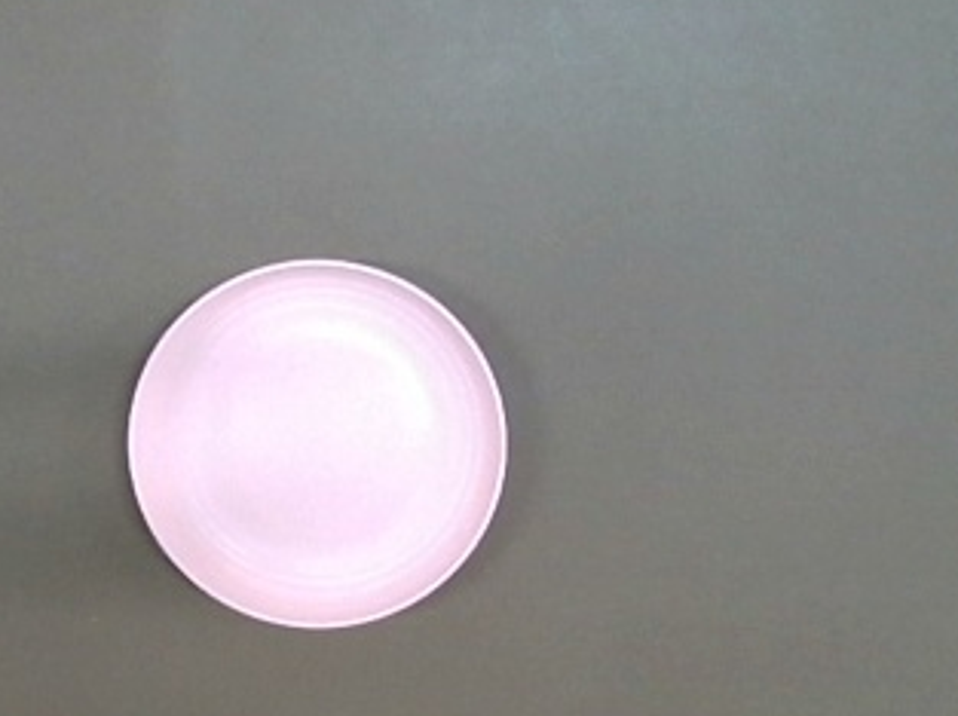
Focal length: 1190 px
After the wrist spins the camera 360 degrees about its viewing axis, where does the pink plate at (316, 420) appear, right or left? Format: JSON

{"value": "left"}

With x growing to the right, is centre_x minus the pink plate at (316, 420)'s x less than zero? Format: JSON

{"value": "no"}

